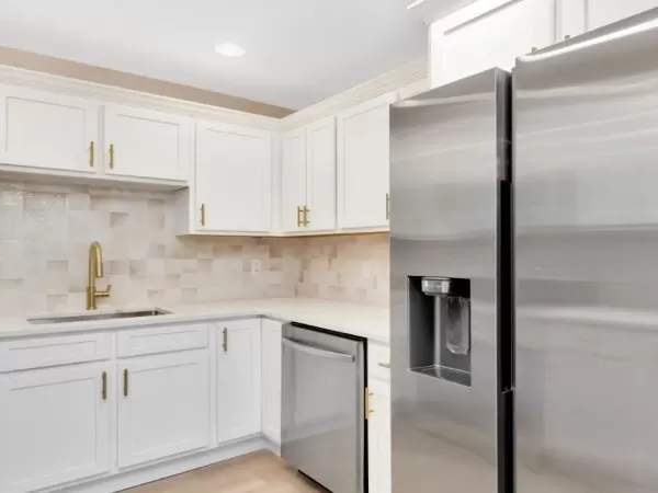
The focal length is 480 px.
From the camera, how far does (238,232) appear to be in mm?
3266

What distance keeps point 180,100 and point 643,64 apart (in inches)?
106

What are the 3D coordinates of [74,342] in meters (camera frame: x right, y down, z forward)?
(-1.24, 0.47, 2.44)

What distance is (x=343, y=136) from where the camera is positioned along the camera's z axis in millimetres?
2816

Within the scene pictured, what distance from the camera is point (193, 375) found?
9.08 feet

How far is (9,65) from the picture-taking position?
277cm

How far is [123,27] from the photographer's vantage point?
94.0 inches

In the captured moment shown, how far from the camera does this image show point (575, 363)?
101 cm

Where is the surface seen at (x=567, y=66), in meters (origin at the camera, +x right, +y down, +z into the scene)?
(0.53, -0.40, 1.04)

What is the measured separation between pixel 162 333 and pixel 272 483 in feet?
3.27

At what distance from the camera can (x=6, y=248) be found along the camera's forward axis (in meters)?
2.80

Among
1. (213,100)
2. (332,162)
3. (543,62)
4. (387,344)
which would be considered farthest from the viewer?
(213,100)

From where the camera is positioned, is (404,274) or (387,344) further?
(387,344)

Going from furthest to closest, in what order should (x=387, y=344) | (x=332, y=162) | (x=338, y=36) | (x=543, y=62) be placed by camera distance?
1. (x=332, y=162)
2. (x=338, y=36)
3. (x=387, y=344)
4. (x=543, y=62)

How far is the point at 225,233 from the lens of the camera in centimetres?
322

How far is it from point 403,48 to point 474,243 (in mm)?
1640

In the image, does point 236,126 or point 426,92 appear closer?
point 426,92

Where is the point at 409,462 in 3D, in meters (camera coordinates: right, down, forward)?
(0.25, 0.67, 1.48)

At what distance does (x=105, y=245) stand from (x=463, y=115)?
2.51 m

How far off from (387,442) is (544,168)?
1.38m

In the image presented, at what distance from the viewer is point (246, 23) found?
2304 millimetres

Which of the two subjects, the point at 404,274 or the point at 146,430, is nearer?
the point at 404,274

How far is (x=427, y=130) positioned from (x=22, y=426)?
89.0 inches
